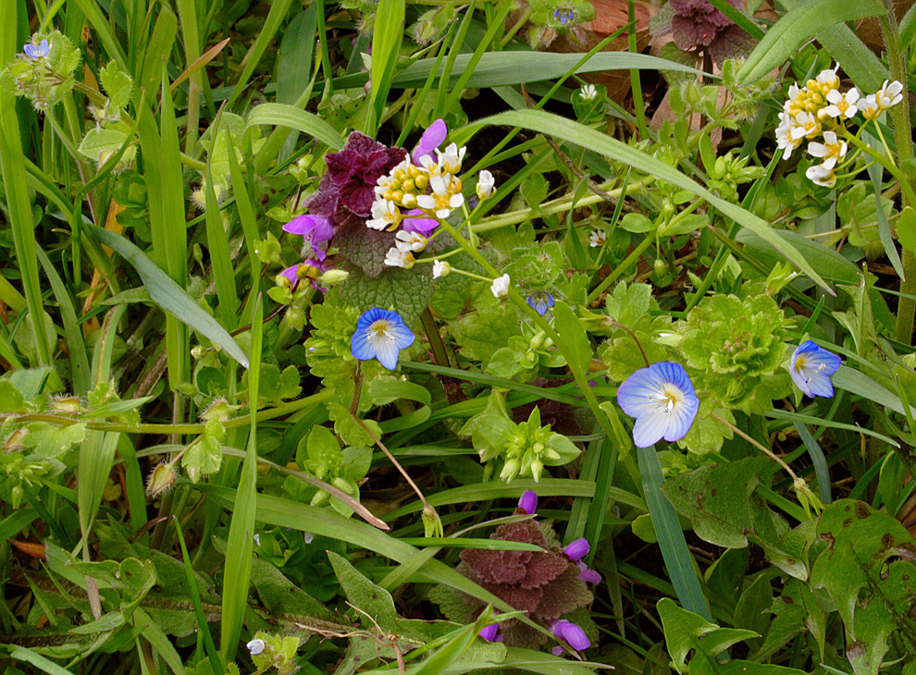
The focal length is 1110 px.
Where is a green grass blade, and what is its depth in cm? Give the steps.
Position in the image: (649, 168)
Edge pixels: (500, 113), (833, 293)
Size in pixels = √((833 - 500)² + (293 - 113)²) = 379 px
Physical size ≈ 4.5 cm
Depth = focal length · physical size / size in pixels = 1110 · 4.5 / 379 = 13.2 cm
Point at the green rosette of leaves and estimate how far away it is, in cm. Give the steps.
Position in the image: (737, 350)
Edge pixels: (712, 296), (765, 411)
Size in pixels = √((765 - 712)² + (411 - 296)²) = 127 px
Physical size ≈ 1.5 cm
Depth = focal length · physical size / size in pixels = 1110 · 1.5 / 127 = 13.1 cm
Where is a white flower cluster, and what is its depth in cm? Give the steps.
Position in the image: (827, 119)
Edge pixels: (783, 153), (896, 81)
Size in pixels = √((896 - 783)² + (153 - 81)²) = 134 px
Physical size ≈ 1.7 cm
Depth = focal length · physical size / size in pixels = 1110 · 1.7 / 134 = 14.1 cm
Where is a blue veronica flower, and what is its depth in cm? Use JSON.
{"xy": [659, 402], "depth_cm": 13.4}
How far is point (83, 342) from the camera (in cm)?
16.4
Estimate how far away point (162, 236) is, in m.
0.15
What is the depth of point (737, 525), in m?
0.14
